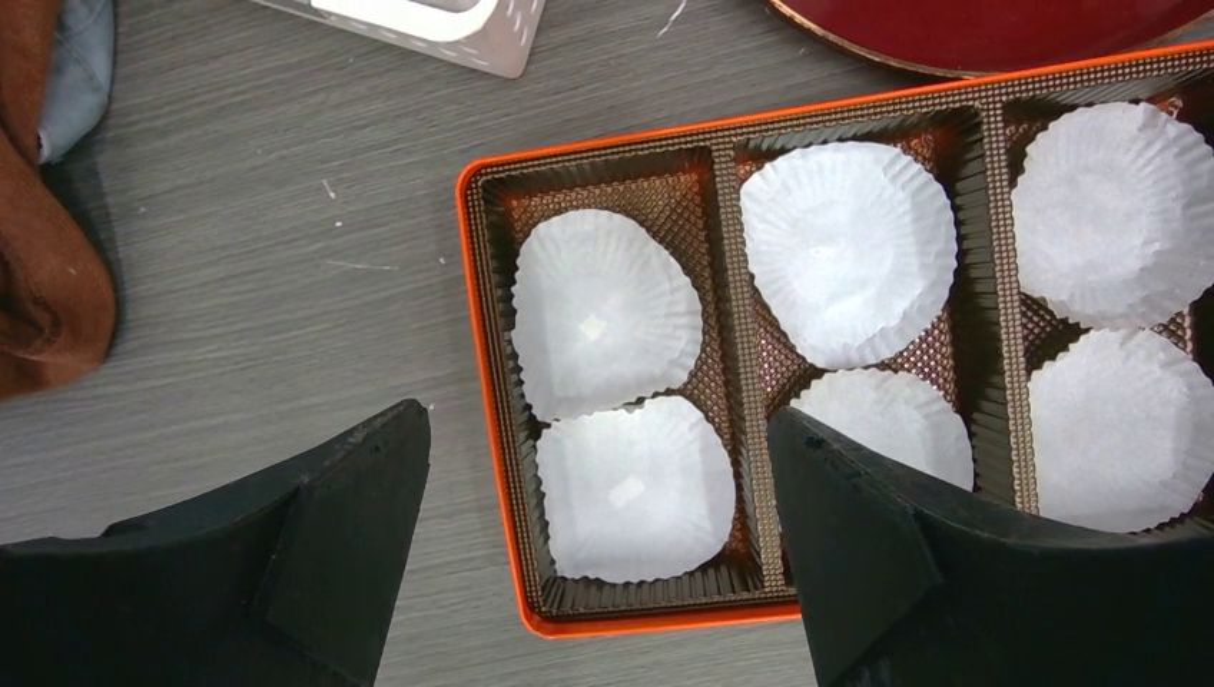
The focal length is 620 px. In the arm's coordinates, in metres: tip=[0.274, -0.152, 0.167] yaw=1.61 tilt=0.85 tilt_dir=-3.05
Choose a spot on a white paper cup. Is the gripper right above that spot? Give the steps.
White paper cup: pixel (609, 322)
Spot straight below the gripper: (621, 376)
Error right in the picture ≈ -0.006 m
Error up in the picture ≈ 0.026 m
Picture right, in the arm's axes = (cos(yaw), sin(yaw)) = (cos(1.61), sin(1.61)) = (-0.039, 0.999)
Picture up, in the arm's axes = (-sin(yaw), cos(yaw)) = (-0.999, -0.039)
Move = error right × picture right + error up × picture up = -0.006 × (-0.039, 0.999) + 0.026 × (-0.999, -0.039) = (-0.026, -0.007) m
Target = tip + move = (0.274, -0.152) + (-0.026, -0.007) = (0.248, -0.159) m
Distance to move = √((-0.026)² + (-0.007)²) = 0.027 m
Lined up (within 0.02 m)? 0.027 ≥ 0.02, so no
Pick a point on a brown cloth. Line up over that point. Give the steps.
Brown cloth: pixel (56, 289)
Spot straight below the gripper: (621, 376)
Error right in the picture ≈ -0.272 m
Error up in the picture ≈ 0.043 m
Picture right, in the arm's axes = (cos(yaw), sin(yaw)) = (cos(1.61), sin(1.61)) = (-0.039, 0.999)
Picture up, in the arm's axes = (-sin(yaw), cos(yaw)) = (-0.999, -0.039)
Move = error right × picture right + error up × picture up = -0.272 × (-0.039, 0.999) + 0.043 × (-0.999, -0.039) = (-0.032, -0.273) m
Target = tip + move = (0.274, -0.152) + (-0.032, -0.273) = (0.242, -0.425) m
Distance to move = √((-0.032)² + (-0.273)²) = 0.275 m
Lined up to begin with (within 0.02 m)? 0.275 ≥ 0.02, so no
